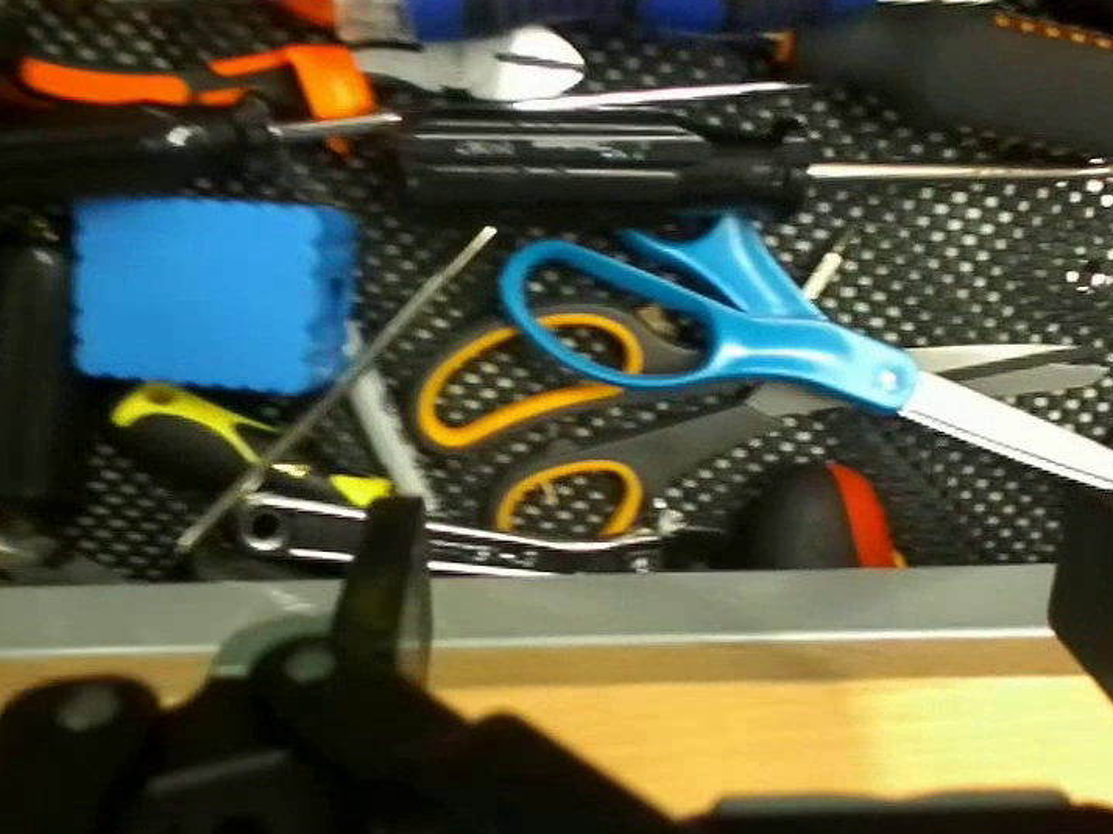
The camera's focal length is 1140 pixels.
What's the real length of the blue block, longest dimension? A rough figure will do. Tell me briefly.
From one end to the other, the blue block is roughly 7 centimetres.
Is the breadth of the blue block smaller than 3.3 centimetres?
No.
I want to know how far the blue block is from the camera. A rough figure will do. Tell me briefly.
In this image, the depth of the blue block is roughly 29 centimetres.
